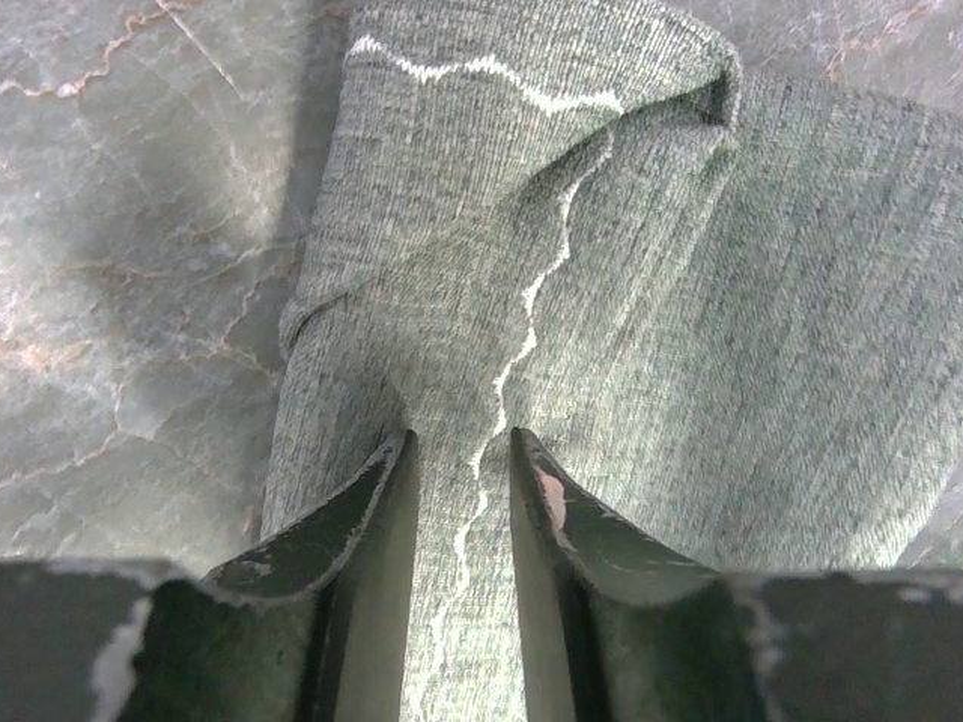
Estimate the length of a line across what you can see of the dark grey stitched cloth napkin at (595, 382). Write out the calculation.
Physical size ≈ 14.7 cm
Endpoints: (301, 275), (930, 505)
Size in the image = √((930 − 301)² + (505 − 275)²) = 670 px
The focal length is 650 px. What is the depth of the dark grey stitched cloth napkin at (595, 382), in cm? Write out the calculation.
Distance from the camera = focal length × physical size / size in the image = 650 × 14.7 / 670 = 14.3 cm
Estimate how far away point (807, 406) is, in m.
0.153
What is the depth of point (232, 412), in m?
0.137
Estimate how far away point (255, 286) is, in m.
0.132
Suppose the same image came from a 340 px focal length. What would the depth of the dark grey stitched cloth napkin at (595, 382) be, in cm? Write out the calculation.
Distance from the camera = focal length × physical size / size in the image = 340 × 14.7 / 670 = 7.5 cm
